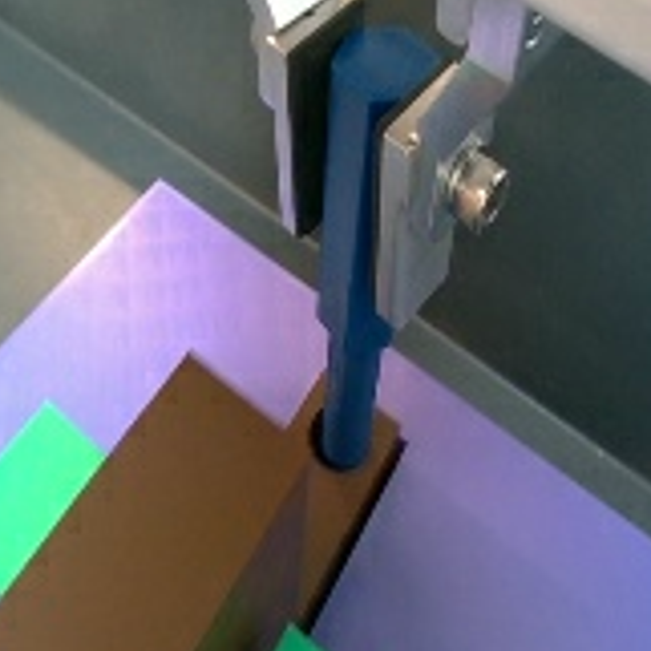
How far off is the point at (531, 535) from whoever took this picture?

7.8 in

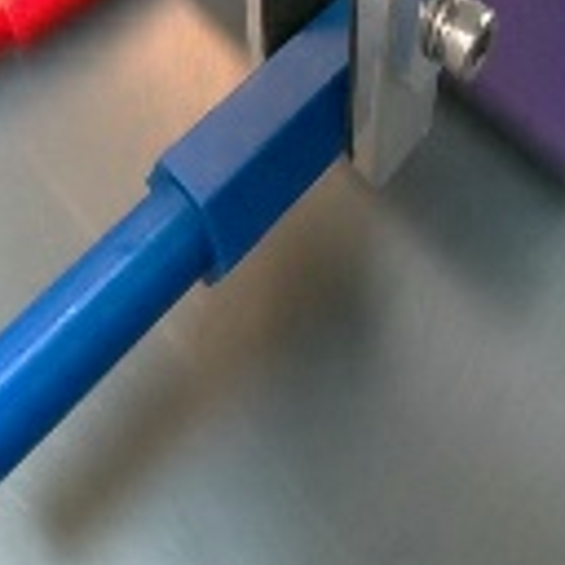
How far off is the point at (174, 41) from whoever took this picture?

7.8 in

